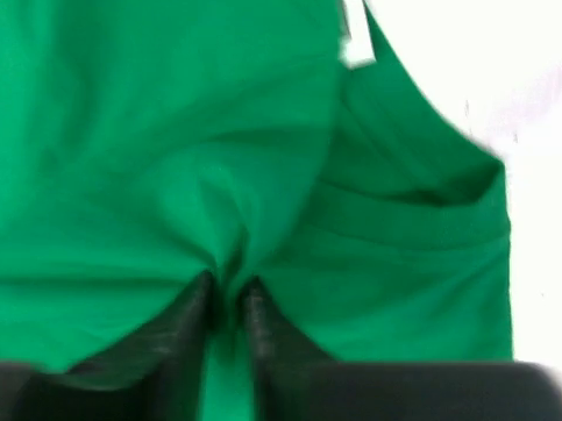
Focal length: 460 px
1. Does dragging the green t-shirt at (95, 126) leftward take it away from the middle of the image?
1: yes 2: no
1: yes
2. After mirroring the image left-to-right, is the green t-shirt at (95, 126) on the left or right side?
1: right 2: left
1: right
